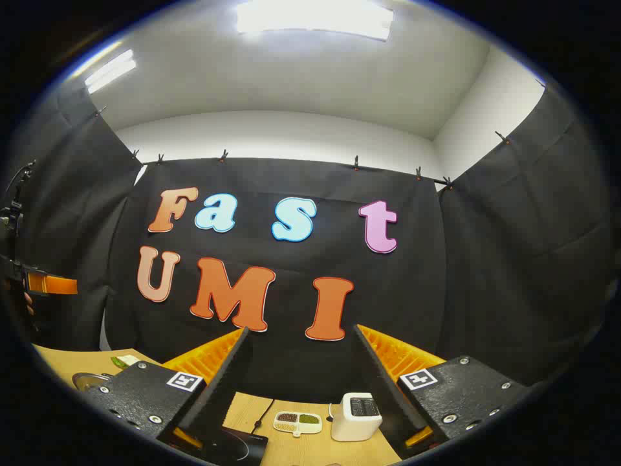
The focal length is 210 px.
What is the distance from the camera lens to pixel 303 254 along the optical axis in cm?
73.8

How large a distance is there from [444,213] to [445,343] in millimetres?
633

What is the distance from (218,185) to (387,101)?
1.546 metres

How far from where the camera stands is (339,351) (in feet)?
2.064

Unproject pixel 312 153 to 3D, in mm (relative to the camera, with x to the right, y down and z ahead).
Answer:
(20, -632, 1404)

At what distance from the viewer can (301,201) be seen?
807 millimetres

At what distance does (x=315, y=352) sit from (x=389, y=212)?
0.647 metres

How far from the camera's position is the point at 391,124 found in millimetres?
1605

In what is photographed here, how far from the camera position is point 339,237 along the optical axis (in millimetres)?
755

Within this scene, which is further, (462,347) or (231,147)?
(231,147)

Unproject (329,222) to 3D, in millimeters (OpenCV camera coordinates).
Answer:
(71, -46, 779)

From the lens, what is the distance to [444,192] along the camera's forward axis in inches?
33.75

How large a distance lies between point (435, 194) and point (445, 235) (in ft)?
0.701

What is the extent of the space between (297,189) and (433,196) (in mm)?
602

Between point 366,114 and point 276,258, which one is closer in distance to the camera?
point 276,258

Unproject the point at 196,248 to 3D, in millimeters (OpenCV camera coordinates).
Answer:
(-453, 63, 768)

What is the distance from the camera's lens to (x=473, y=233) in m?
0.683

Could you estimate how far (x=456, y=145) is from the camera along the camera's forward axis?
135.5cm

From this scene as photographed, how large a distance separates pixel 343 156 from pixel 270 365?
4.753 feet

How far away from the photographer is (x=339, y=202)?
0.804 metres

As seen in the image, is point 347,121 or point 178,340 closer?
point 178,340
